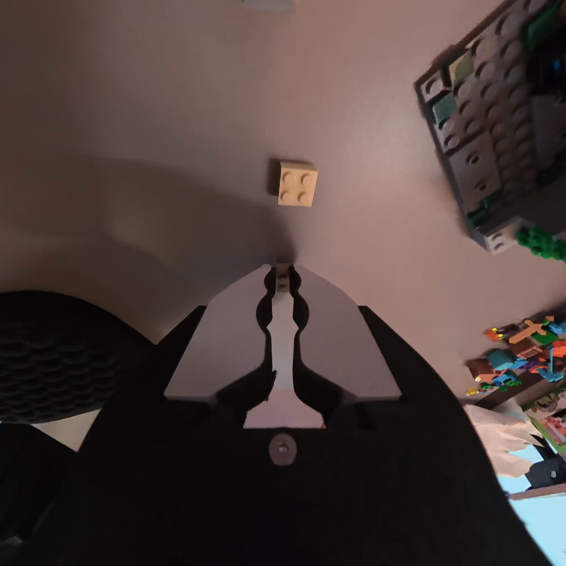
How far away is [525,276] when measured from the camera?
17.1cm

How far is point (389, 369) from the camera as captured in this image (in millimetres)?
71

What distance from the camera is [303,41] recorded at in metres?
0.08

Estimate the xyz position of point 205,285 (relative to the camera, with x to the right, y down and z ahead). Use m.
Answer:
(-0.050, 0.002, 0.153)

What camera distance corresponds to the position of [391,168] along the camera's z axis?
4.44 inches

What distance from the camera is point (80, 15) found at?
0.243 feet

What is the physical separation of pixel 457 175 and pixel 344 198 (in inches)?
2.02

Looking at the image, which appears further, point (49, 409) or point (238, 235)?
point (49, 409)

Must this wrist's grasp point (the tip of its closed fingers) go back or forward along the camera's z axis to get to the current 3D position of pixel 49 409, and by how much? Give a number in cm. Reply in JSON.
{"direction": "forward", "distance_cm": 6.2}

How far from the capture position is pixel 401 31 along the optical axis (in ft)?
0.27

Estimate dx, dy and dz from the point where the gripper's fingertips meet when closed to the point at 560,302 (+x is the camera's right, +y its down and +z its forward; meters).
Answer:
(0.226, 0.024, 0.050)

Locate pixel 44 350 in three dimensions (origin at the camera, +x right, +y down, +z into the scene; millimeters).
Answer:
(-155, 44, 154)

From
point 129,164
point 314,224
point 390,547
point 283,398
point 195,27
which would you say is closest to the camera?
point 390,547

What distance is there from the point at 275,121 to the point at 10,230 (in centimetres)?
14.0

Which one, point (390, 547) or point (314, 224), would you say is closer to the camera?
point (390, 547)

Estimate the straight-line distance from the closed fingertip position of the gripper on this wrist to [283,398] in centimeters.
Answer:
19.6

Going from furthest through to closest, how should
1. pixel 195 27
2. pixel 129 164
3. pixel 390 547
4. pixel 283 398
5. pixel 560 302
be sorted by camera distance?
pixel 283 398, pixel 560 302, pixel 129 164, pixel 195 27, pixel 390 547

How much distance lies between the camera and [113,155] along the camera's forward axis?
0.10m

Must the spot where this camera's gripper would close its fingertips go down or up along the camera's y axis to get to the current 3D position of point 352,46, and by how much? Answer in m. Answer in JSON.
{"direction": "up", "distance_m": 0.075}

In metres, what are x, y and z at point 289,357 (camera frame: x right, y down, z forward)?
(0.006, 0.068, 0.219)

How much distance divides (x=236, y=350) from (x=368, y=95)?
0.11m

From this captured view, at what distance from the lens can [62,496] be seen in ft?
0.15

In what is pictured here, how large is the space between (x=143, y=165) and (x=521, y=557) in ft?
0.51

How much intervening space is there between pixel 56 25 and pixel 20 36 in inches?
0.50

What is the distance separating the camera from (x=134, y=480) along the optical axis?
1.78 inches

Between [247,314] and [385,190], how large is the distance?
0.304ft

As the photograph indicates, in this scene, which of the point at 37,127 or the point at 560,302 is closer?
the point at 37,127
